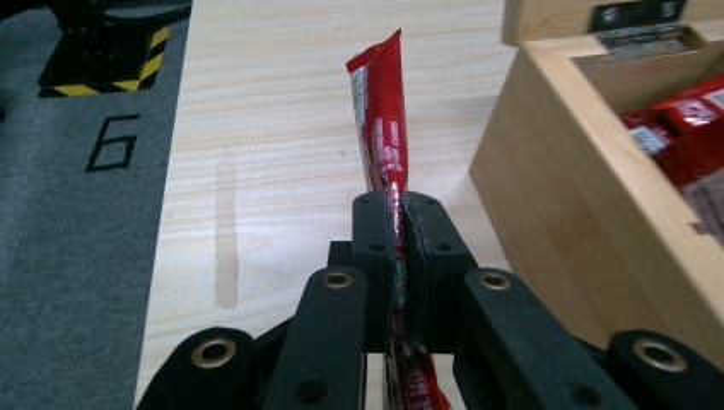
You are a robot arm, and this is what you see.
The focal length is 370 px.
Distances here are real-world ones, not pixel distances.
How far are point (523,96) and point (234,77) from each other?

I get 0.173m.

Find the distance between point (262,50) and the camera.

Its depth is about 0.246m.

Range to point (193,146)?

I'd estimate 0.200m.

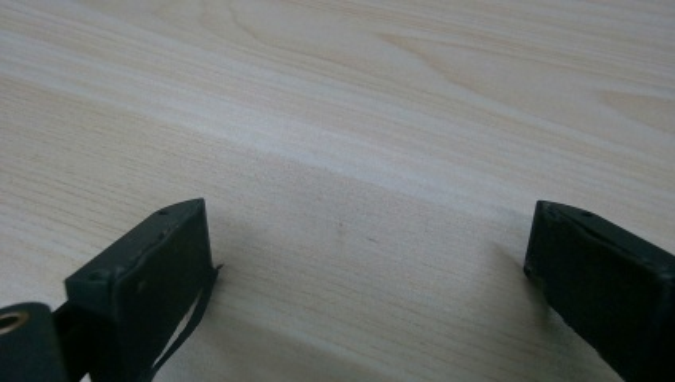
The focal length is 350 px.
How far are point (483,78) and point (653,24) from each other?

I get 0.084m.

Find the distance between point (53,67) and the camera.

Its depth is about 0.135m.

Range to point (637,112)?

I'd estimate 0.127m.

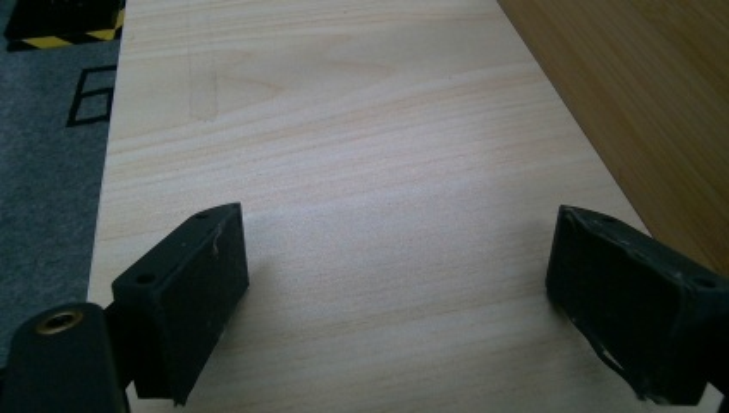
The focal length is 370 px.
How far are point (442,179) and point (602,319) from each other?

I get 0.057m.

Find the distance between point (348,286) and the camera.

Its depth is about 0.100m.

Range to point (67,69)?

I'd estimate 0.973m.

